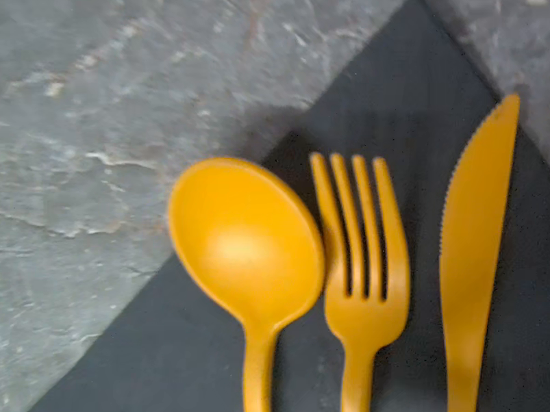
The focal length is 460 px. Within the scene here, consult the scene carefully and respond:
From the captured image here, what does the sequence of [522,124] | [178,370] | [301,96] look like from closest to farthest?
[522,124] → [301,96] → [178,370]

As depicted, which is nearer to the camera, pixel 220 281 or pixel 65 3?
pixel 220 281

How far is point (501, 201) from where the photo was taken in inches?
3.80

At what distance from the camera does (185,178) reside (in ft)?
0.41

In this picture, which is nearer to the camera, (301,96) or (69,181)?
(301,96)

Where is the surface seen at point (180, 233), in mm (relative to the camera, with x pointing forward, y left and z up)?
(131, 22, -7)

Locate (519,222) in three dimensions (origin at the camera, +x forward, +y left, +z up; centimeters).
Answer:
(9.7, -5.6, -0.3)

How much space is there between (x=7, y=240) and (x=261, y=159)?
0.10 meters

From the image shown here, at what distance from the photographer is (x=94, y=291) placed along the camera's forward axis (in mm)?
169

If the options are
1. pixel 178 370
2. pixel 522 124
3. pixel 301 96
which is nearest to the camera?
pixel 522 124

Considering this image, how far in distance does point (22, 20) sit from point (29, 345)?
0.322 feet

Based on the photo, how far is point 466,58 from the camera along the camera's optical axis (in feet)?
0.33

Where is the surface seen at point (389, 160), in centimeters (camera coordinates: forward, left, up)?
(11.3, -2.8, 1.1)

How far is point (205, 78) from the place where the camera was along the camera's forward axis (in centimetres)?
13.9

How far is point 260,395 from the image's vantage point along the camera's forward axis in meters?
0.13

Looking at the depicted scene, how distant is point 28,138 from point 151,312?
0.207ft

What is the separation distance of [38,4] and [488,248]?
0.14 meters

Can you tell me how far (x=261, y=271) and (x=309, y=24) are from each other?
2.32 inches

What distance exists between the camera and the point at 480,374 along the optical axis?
0.343 ft

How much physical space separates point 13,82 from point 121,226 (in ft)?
0.17

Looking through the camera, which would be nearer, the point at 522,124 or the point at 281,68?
the point at 522,124

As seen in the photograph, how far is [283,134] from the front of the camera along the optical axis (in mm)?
129

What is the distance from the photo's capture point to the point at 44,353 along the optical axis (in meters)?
0.18
